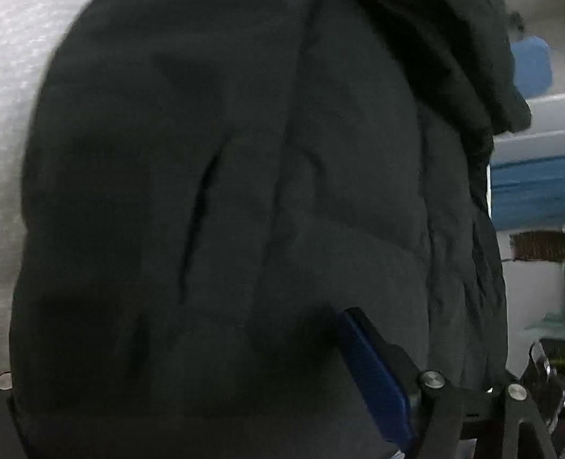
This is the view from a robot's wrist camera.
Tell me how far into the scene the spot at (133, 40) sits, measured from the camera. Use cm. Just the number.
9
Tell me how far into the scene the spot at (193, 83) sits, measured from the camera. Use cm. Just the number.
10
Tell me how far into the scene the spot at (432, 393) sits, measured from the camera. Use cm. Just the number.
7
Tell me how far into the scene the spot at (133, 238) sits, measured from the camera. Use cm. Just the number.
8
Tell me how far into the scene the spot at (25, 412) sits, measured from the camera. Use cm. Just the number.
5
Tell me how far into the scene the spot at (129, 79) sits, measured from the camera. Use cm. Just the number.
9
